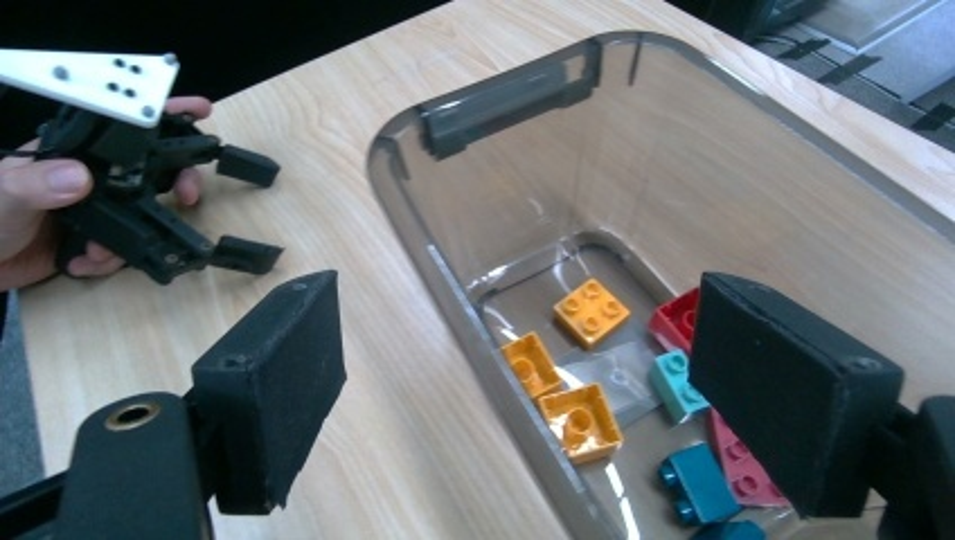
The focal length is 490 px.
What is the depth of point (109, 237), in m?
0.27
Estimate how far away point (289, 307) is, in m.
0.08
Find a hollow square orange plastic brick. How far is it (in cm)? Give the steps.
Pixel: (591, 311)
Edges: (569, 292), (609, 332)
Apparent span = sqrt((609 - 569)**2 + (332 - 292)**2) = 57 px
Physical span ~ 3.2 cm
Depth = focal length * physical span / apparent span = 490 * 3.2 / 57 = 27.5 cm
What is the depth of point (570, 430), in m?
0.24
